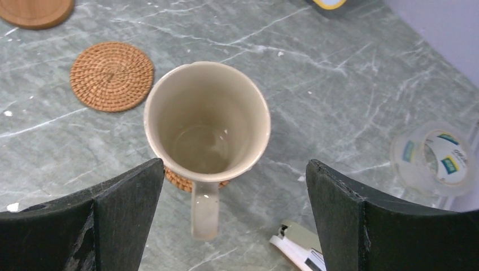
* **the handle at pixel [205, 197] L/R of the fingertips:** left
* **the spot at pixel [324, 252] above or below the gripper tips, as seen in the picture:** below
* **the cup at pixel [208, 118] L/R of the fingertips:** left
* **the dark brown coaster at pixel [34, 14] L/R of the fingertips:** left
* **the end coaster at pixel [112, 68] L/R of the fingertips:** left
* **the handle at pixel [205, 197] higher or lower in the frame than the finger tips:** lower
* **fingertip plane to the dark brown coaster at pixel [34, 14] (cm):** 23.3
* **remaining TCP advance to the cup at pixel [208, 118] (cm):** 11.7
